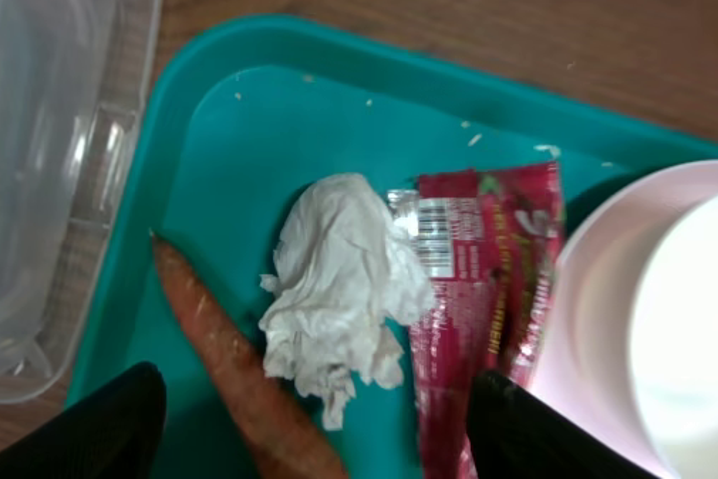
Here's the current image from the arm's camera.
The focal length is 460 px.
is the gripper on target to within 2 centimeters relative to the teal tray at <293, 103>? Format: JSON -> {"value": false}
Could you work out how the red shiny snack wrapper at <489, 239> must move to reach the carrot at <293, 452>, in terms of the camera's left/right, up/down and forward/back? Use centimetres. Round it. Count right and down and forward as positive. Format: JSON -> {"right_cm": -7, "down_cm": 8, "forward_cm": -1}
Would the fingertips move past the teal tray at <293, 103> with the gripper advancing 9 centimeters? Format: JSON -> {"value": false}
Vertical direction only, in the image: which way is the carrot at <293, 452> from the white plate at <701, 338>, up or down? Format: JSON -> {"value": "down"}
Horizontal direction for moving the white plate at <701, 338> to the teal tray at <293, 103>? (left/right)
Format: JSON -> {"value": "left"}
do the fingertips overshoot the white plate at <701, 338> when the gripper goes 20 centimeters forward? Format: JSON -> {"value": true}
